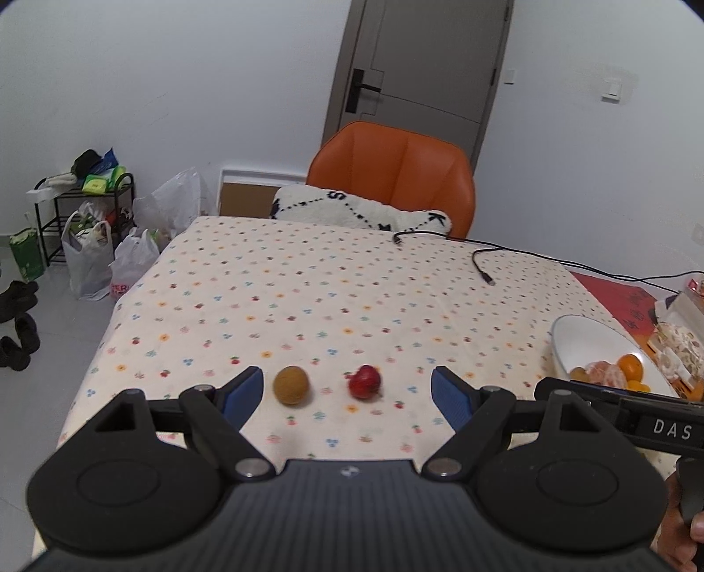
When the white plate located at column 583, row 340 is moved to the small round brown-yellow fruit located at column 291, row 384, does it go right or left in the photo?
left

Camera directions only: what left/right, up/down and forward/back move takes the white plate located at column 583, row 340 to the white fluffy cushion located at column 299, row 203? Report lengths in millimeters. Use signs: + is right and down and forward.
-420, -293, 497

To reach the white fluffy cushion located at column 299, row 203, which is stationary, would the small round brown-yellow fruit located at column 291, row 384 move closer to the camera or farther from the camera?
farther

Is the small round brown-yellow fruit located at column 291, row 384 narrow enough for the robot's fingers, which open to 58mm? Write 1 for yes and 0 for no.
1

